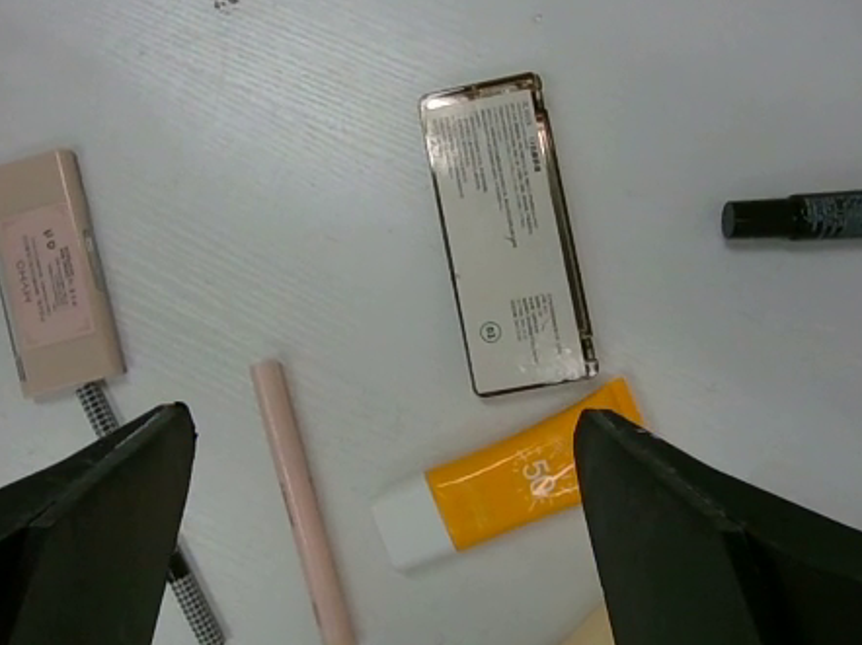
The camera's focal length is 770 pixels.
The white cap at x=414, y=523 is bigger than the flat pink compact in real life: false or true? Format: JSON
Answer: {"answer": "false"}
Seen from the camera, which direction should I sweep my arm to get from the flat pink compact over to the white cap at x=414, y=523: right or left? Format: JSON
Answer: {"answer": "right"}
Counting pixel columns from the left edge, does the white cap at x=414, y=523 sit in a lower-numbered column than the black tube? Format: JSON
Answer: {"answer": "yes"}
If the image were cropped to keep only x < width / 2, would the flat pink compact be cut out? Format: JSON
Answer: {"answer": "no"}
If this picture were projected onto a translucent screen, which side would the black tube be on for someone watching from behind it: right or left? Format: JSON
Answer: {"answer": "left"}
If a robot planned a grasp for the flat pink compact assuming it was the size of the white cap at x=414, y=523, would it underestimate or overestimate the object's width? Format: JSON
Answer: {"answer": "underestimate"}
